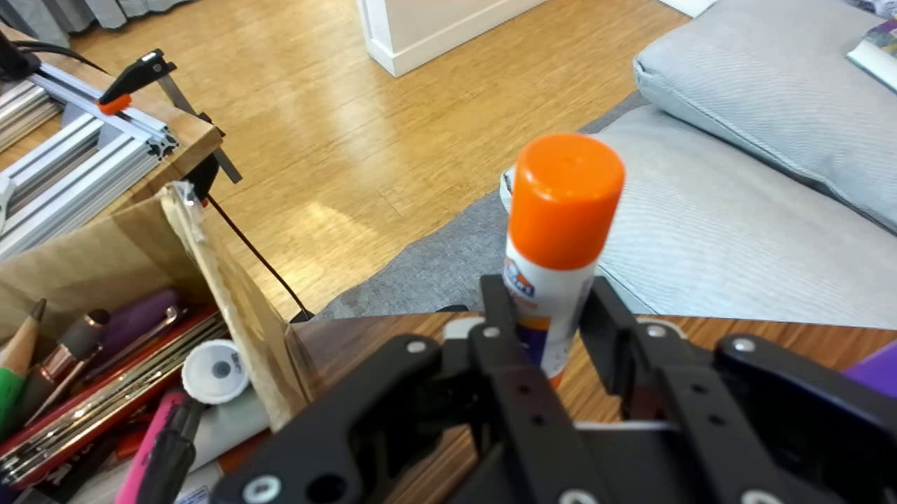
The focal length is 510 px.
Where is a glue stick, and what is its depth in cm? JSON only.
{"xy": [568, 177], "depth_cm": 12.2}
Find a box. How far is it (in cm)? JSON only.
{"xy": [148, 249], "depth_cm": 18.8}
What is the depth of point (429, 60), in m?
1.968
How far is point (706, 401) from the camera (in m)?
0.093
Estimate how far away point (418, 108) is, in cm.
182.0
